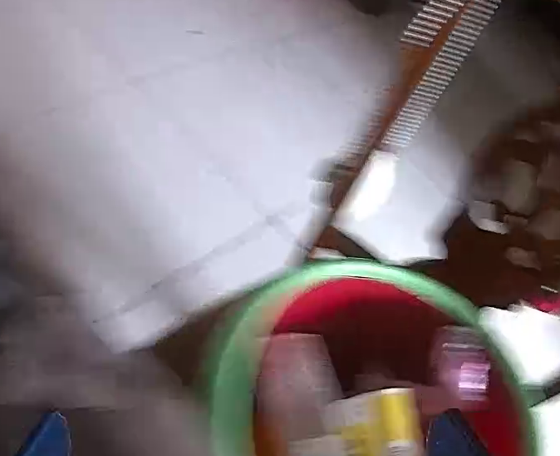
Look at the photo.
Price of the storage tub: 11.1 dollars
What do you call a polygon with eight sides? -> An octagon
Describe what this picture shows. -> A blurry view looks down at a round container with a green rim and a red inside holding several items, on a pale tiled floor with a long comb-like object lying nearby.
whats closer to the camera pixel [328, 225] or the basin at [233, 387] -> The basin at [233, 387].
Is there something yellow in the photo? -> Yes, there is something yellow.
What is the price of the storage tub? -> The storage tub costs 11.1 dollars.
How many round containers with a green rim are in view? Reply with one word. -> One
